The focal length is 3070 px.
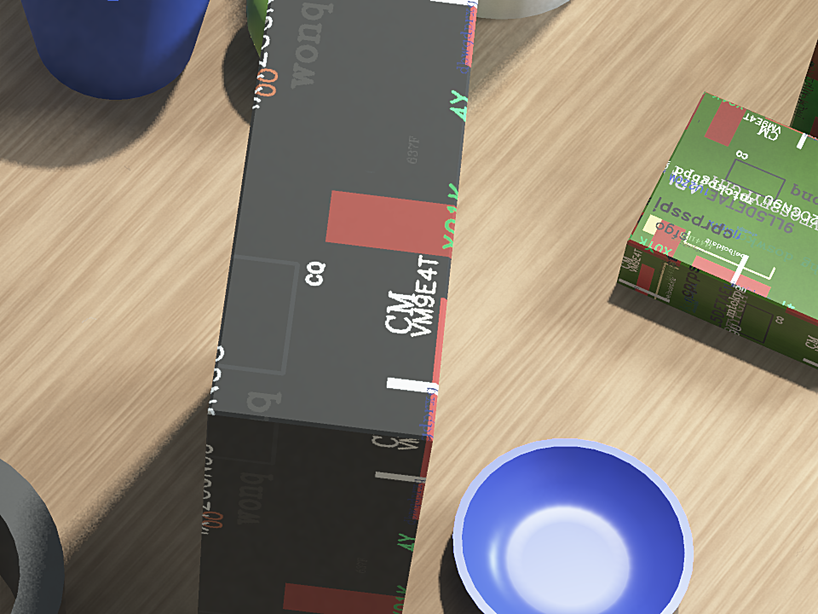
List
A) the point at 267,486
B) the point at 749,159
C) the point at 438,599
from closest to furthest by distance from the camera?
the point at 267,486 < the point at 438,599 < the point at 749,159

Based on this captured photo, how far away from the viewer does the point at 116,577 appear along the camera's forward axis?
1.030 meters

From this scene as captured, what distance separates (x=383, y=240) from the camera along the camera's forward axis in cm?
76.2

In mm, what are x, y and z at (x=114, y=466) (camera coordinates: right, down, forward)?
(-101, 55, 1052)

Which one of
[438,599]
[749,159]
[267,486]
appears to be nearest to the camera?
[267,486]

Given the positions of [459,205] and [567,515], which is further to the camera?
[459,205]

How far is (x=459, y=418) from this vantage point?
3.519ft

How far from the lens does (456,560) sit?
1.023 metres

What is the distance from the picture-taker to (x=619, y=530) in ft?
3.444

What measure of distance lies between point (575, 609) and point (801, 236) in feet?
0.531

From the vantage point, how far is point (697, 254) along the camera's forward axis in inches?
42.59

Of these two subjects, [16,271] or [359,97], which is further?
[16,271]

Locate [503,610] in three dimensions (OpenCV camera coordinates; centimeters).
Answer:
(3.1, 10.1, 102.4)

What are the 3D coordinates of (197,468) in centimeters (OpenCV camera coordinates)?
(-7.3, 5.5, 105.4)

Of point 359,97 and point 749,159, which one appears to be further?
point 749,159

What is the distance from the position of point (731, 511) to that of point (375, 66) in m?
0.326

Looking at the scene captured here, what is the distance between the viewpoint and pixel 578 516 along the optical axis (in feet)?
3.450

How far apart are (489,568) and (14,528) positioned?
16.3cm

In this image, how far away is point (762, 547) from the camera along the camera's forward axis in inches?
41.55

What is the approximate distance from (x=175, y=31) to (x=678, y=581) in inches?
10.53

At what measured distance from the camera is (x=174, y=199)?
1.111 metres

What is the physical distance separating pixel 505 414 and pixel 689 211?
9.8 cm

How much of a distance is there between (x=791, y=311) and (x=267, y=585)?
1.063ft
